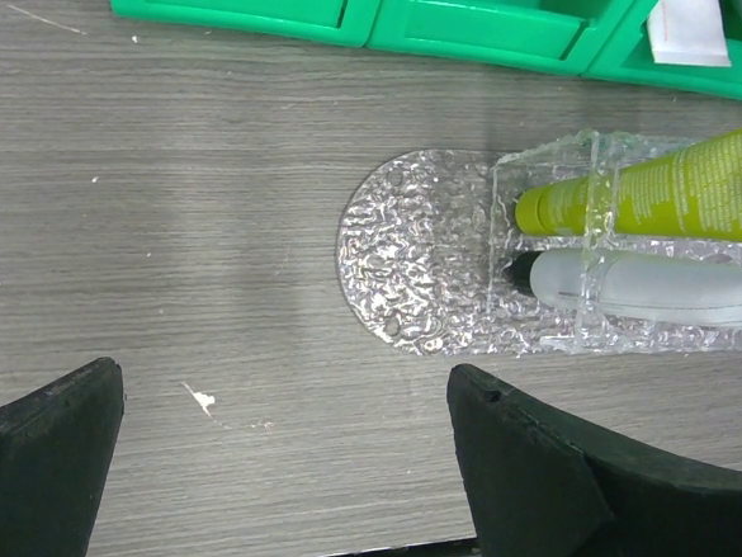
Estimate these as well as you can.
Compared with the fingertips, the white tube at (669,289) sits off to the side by 15.2 cm to the right.
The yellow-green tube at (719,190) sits 18.1 cm from the gripper's fingertips.
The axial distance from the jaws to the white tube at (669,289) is 6.2 cm.
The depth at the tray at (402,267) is 31.1 cm.
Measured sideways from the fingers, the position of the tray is 6.5 cm to the right.
